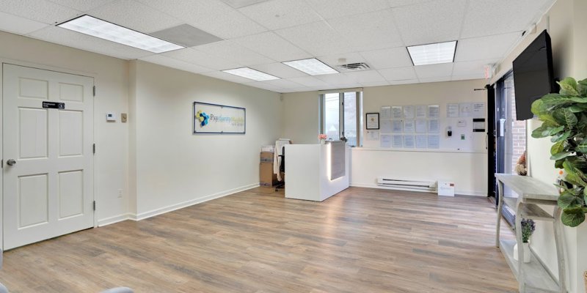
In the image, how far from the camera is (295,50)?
400 cm

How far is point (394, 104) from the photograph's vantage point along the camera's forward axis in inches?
264

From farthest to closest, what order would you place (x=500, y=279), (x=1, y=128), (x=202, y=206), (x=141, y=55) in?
1. (x=202, y=206)
2. (x=141, y=55)
3. (x=1, y=128)
4. (x=500, y=279)

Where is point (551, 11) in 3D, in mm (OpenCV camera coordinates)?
(2244, -1178, 2602)

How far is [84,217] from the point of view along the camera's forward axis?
3.98 meters

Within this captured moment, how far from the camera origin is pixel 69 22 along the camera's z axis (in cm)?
299

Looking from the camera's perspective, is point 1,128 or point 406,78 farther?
point 406,78

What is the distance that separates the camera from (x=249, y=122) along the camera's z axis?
6832 mm

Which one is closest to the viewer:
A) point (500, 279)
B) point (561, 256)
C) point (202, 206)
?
point (561, 256)

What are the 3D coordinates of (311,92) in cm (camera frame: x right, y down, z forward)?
(46, -139, 768)

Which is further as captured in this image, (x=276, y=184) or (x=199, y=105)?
(x=276, y=184)

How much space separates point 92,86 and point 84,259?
2.26m

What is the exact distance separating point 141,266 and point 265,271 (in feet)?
3.96

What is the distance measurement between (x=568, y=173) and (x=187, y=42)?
146 inches

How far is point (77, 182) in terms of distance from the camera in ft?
12.8

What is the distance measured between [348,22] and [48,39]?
343cm

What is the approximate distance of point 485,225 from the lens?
13.2 feet

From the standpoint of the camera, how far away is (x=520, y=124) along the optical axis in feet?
13.0

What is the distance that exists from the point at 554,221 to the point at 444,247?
1.24 meters

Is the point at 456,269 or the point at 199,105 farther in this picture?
the point at 199,105

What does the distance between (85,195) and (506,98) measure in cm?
625

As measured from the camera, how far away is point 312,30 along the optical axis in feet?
10.6

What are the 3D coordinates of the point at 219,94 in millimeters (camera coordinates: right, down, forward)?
(-1468, -1030, 5953)
